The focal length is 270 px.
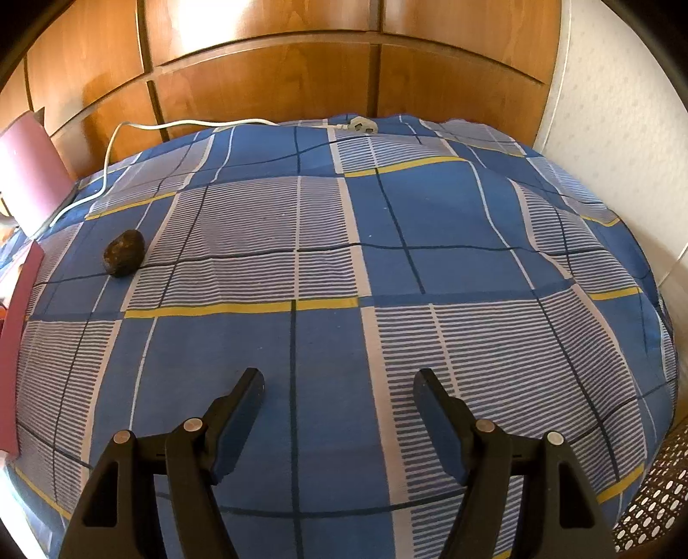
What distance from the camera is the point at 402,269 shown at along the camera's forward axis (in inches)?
6.43

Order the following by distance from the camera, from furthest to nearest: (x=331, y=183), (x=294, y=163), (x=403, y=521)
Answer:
1. (x=294, y=163)
2. (x=331, y=183)
3. (x=403, y=521)

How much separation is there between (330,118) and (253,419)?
444 mm

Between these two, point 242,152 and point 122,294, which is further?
point 242,152

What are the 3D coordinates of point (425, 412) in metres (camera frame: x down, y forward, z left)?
(0.044, 0.094, -0.034)

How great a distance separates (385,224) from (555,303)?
0.144 m

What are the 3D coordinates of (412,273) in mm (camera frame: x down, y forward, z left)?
(-17, 162, -46)

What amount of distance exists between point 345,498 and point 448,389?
70 millimetres

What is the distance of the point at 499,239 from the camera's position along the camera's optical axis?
0.618 ft

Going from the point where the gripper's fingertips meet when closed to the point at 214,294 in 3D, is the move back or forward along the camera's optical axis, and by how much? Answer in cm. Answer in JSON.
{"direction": "forward", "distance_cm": 2.1}

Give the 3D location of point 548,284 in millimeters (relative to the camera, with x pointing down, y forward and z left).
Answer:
(-12, 155, -161)

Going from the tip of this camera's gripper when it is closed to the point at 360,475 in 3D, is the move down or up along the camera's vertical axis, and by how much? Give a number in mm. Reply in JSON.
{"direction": "down", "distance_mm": 35}

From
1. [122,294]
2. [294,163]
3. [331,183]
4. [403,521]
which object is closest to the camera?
[403,521]

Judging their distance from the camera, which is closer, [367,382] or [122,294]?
[367,382]

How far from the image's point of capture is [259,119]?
0.315m

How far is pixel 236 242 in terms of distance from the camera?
0.179m

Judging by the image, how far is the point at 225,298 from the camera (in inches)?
5.84

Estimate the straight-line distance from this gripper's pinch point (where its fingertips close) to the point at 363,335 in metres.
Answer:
0.023

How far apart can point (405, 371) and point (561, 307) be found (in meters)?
0.134

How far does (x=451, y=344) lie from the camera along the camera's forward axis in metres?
0.131

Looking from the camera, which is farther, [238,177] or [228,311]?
[238,177]

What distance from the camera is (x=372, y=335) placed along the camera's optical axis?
135mm

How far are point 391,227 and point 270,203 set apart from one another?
0.334 ft

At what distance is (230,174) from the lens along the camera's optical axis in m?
0.240

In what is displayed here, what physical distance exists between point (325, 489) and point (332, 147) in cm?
28.1

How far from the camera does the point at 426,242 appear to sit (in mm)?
181

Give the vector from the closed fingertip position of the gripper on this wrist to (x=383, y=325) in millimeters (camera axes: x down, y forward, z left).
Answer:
(-23, 9, -23)
